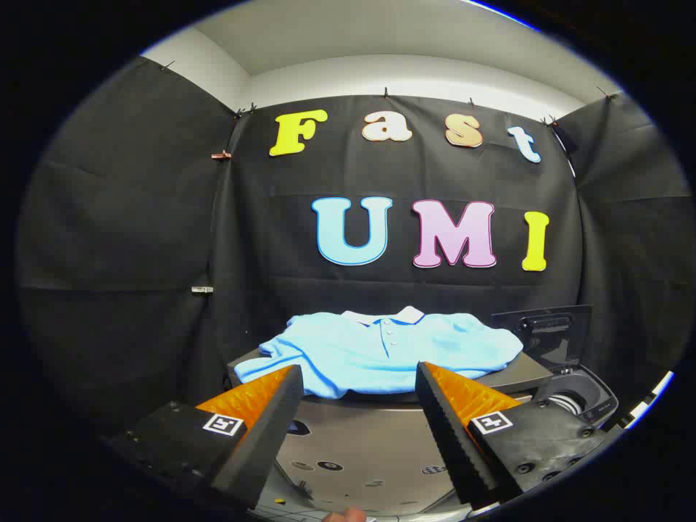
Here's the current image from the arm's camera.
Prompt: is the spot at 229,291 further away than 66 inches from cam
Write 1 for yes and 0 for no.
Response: 0

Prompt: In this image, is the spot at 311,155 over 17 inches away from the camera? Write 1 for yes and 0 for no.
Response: 1

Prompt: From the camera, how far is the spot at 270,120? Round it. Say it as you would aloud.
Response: forty inches

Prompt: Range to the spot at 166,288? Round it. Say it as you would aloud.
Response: thirty inches

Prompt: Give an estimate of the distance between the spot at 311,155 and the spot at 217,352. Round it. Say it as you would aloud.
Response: forty-six inches

